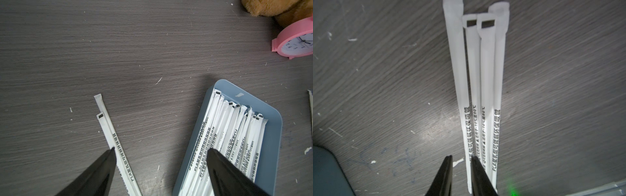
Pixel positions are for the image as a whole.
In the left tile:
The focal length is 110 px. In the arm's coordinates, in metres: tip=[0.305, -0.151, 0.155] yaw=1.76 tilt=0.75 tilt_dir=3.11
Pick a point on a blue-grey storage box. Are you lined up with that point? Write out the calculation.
Blue-grey storage box: at (271, 135)
Spot straight below the gripper: (145, 139)
Error right in the image ≈ 0.290 m
Error up in the image ≈ 0.000 m
Image right, in the arm's axes = (cos(yaw), sin(yaw)) = (cos(1.76), sin(1.76)) = (-0.188, 0.982)
Image up, in the arm's axes = (-sin(yaw), cos(yaw)) = (-0.982, -0.188)
Move = error right * image right + error up * image up = 0.290 * (-0.188, 0.982) + 0.000 * (-0.982, -0.188) = (-0.055, 0.285) m
New position = tip + move = (0.305, -0.151) + (-0.055, 0.285) = (0.250, 0.134) m
Distance to move = sqrt((-0.055)^2 + 0.285^2) = 0.290 m
Lined up (within 0.02 m)? 0.290 >= 0.02, so no
